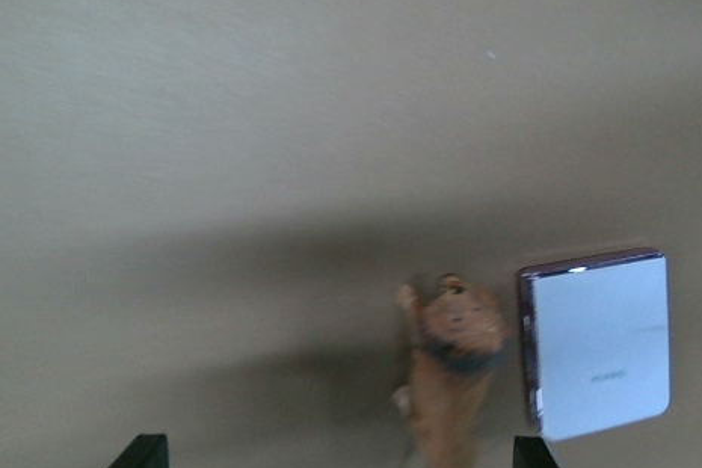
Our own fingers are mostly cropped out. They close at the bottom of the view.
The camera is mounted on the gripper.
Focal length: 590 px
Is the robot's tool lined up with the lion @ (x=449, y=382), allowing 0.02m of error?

no

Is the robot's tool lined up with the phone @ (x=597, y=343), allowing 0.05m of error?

no

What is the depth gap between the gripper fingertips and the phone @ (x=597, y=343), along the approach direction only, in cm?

Estimated 12.8cm.

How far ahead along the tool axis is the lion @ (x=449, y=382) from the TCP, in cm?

7.3cm.

